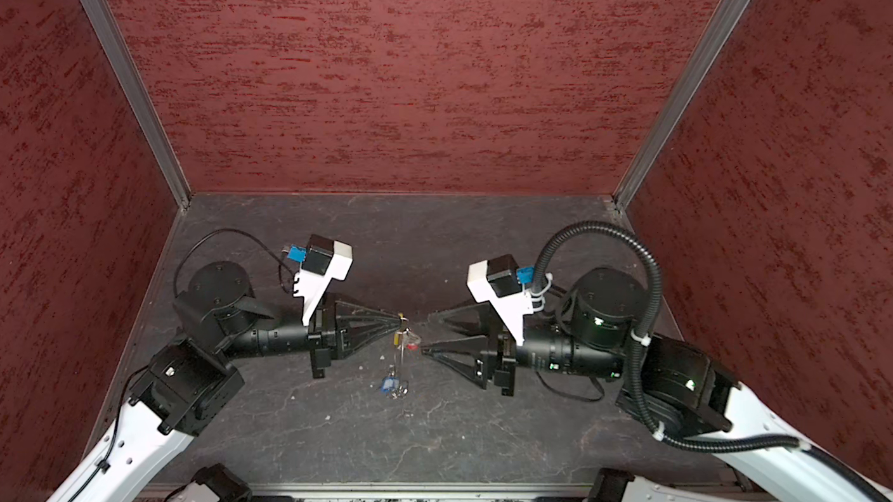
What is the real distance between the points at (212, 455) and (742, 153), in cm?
114.2
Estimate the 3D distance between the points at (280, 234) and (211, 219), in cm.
19.4
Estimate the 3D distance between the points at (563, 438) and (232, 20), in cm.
101.8
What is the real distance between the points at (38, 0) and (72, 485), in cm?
75.9
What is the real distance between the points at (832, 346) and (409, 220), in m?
0.818
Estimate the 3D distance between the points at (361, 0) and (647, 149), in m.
0.772
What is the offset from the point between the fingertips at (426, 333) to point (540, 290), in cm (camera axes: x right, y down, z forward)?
10.3, -5.9, -8.5
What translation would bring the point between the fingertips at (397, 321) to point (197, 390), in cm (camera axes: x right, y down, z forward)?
-19.8, 5.4, -8.3
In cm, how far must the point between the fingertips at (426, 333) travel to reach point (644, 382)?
22.3
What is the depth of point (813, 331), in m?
0.722
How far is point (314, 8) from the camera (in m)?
0.880
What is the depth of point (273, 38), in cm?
92.8
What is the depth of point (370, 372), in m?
0.926
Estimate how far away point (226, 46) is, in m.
0.948
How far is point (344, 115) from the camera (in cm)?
106.9
